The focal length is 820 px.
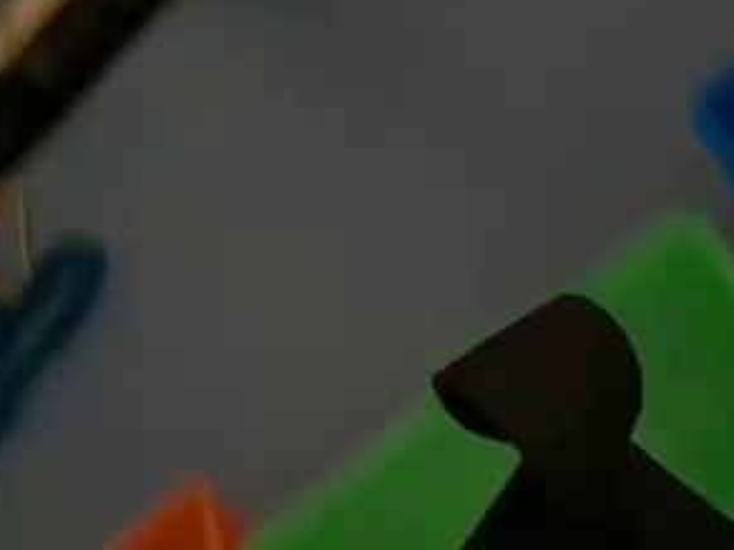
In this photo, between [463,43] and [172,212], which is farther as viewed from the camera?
[172,212]

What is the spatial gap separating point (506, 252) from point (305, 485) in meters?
0.11

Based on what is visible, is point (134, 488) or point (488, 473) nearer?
point (488, 473)

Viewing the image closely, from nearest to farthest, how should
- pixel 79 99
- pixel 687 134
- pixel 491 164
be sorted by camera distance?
pixel 687 134 < pixel 491 164 < pixel 79 99

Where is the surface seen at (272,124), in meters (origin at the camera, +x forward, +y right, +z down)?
(0.395, -0.041, -0.069)

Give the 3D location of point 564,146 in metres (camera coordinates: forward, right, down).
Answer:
(0.282, 0.069, -0.045)

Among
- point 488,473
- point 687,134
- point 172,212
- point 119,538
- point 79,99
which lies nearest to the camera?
point 488,473

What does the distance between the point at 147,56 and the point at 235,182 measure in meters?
0.14

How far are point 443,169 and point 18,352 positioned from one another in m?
0.25

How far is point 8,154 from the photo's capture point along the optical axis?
0.54 m

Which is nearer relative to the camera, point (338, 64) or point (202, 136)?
point (338, 64)

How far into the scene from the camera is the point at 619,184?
261mm

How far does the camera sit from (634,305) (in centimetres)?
19.1

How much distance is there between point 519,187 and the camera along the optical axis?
0.29 meters

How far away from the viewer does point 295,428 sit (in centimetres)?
31.0

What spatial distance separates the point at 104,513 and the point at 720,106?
0.30 meters

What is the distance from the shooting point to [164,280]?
0.40 metres

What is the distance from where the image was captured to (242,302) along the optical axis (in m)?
0.36

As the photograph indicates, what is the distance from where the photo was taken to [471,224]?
0.964 feet

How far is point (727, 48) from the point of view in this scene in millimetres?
254

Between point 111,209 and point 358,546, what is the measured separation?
281 mm

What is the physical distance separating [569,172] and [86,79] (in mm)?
345

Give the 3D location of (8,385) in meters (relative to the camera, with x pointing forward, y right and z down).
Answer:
(0.437, -0.174, 0.056)
